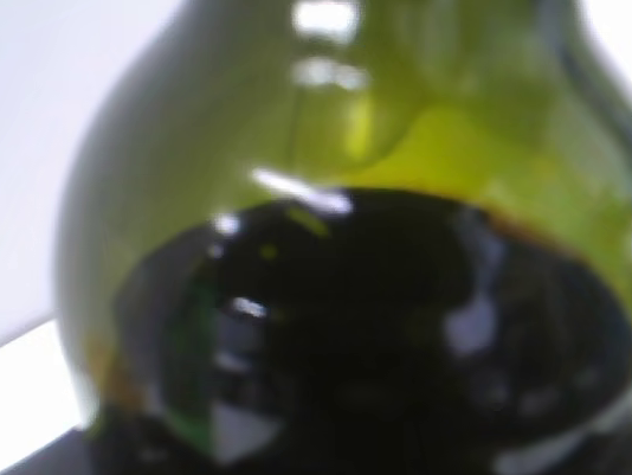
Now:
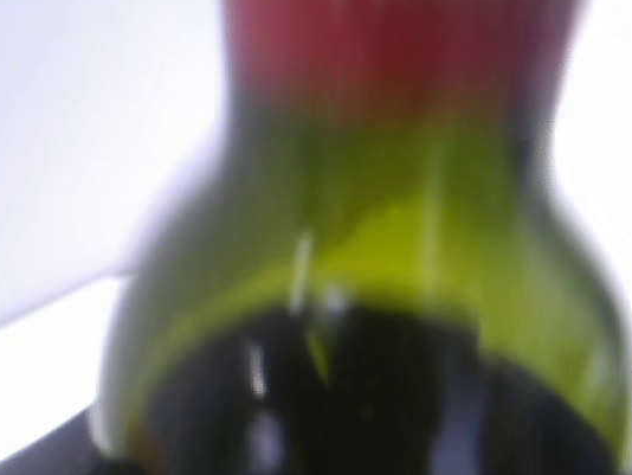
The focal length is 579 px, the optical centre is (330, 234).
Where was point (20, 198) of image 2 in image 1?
[36, 236]
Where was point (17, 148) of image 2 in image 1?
[30, 190]
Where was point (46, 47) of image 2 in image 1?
[52, 92]
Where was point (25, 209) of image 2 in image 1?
[41, 246]
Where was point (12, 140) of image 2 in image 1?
[25, 182]
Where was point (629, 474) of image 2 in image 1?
on the gripper
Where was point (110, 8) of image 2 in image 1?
[110, 49]
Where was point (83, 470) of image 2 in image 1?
on the gripper
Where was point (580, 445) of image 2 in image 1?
on the gripper
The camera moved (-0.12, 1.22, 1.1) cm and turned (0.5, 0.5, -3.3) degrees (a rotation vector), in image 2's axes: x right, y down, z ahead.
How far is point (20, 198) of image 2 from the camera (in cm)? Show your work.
Match in image 1: (36, 236)
Lens distortion: small
Without the rotation = (36, 236) rotated by (-0.5, -0.5, 3.3) degrees = (30, 224)
Shift in y = 224 - 198 = 26 px
Pixels from centre = 224 - 234 = -10 px
Depth = (focal length · move down - pixels from centre · move ahead) / shift = (579 · 1.22 - (-10) · 1.1) / 26 = (706.38 - (-11)) / 26 = 717.38 / 26 = 27.6 cm
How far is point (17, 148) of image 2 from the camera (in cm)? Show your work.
Match in image 1: (30, 190)
Lens distortion: small
Without the rotation = (30, 190) rotated by (-0.5, -0.5, 3.3) degrees = (27, 177)
Shift in y = 177 - 148 = 29 px
Pixels from centre = 177 - 234 = -57 px
Depth = (focal length · move down - pixels from centre · move ahead) / shift = (579 · 1.22 - (-57) · 1.1) / 29 = (706.38 - (-62.7)) / 29 = 769.08 / 29 = 26.5 cm
